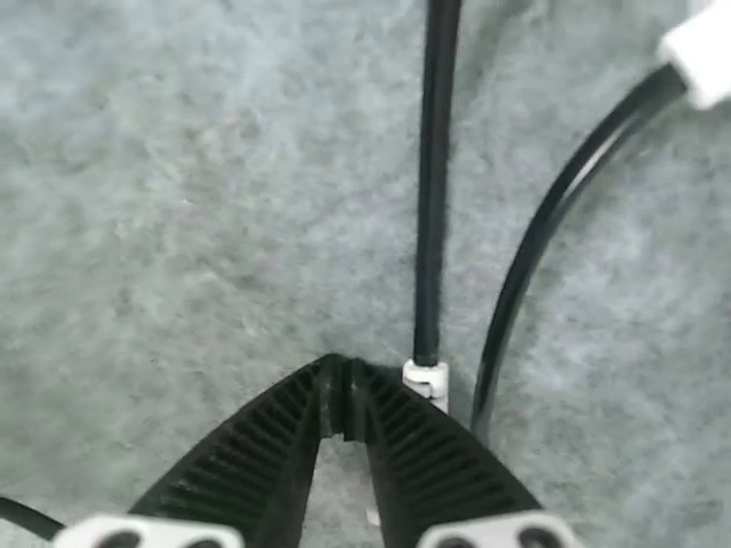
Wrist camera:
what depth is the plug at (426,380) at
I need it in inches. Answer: 4.4 inches.
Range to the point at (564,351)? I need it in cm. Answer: 10.8 centimeters.
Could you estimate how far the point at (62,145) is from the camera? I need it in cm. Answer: 10.3 centimeters.
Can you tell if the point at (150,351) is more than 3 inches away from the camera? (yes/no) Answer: Yes.
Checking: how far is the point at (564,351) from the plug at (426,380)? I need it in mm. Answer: 30 millimeters.
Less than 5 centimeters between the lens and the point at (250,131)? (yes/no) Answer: No.
